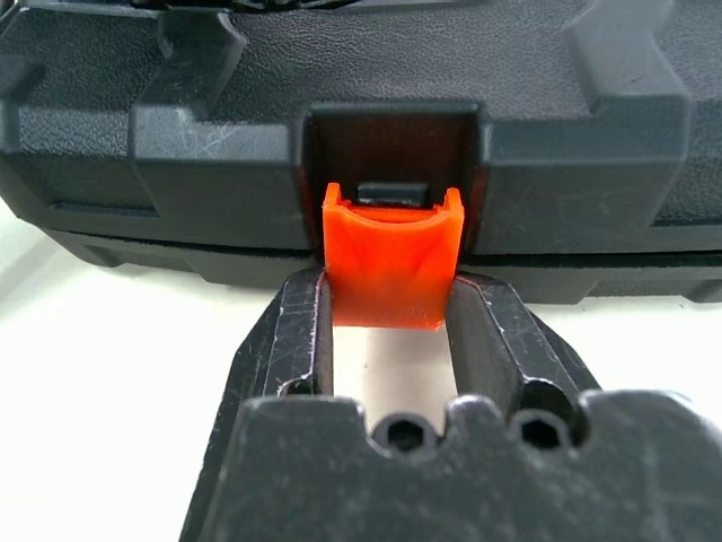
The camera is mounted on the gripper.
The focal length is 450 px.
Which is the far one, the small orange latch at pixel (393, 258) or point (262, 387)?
The small orange latch at pixel (393, 258) is deeper.
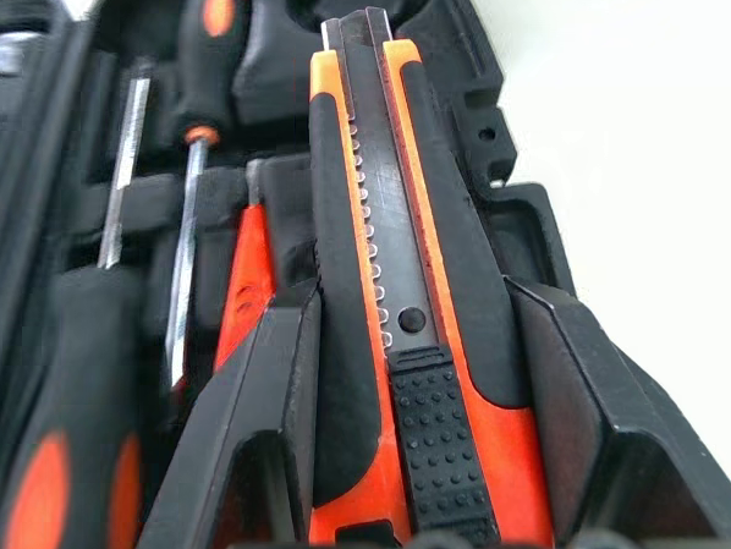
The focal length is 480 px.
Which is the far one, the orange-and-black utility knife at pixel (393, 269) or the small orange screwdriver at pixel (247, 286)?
The small orange screwdriver is deeper.
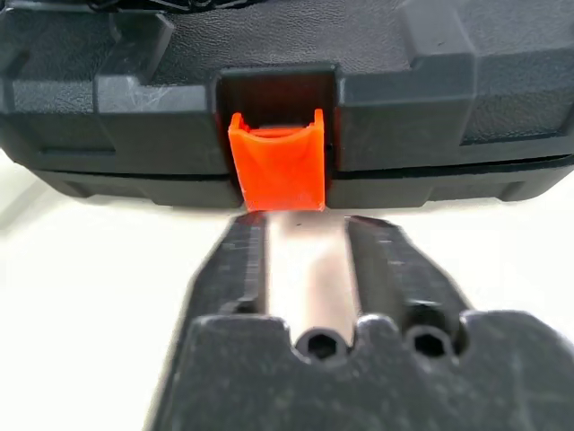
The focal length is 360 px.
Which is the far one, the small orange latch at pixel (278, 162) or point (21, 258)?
Point (21, 258) is deeper.
